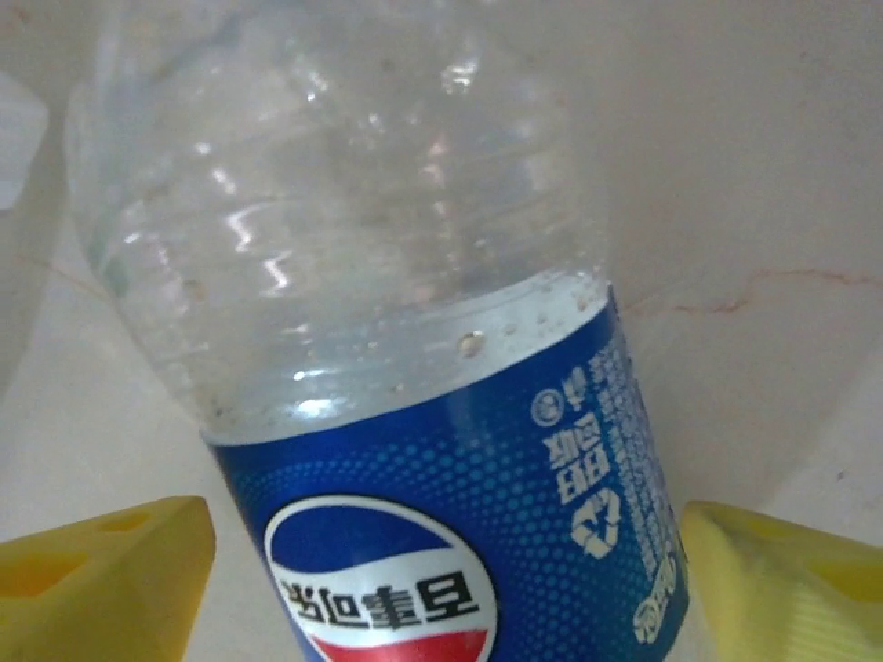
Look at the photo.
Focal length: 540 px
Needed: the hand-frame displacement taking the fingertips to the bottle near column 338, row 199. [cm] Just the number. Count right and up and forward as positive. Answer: (-2.0, 4.9, 3.1)
